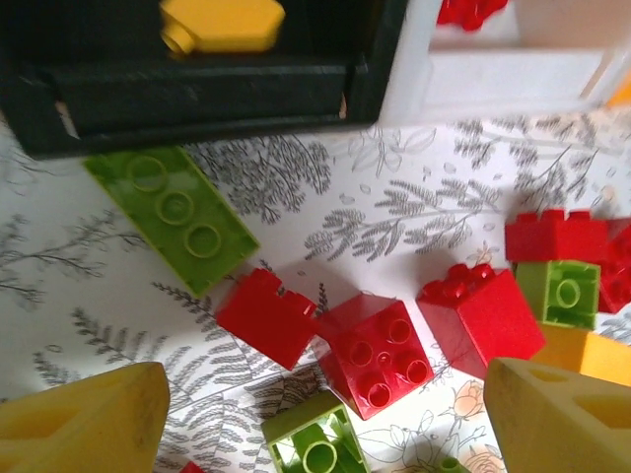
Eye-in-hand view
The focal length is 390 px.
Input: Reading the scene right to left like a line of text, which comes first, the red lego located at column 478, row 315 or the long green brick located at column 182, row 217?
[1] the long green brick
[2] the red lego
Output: 2
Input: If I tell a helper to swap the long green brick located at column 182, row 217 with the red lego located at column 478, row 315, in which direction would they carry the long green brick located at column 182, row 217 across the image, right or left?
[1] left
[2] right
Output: 2
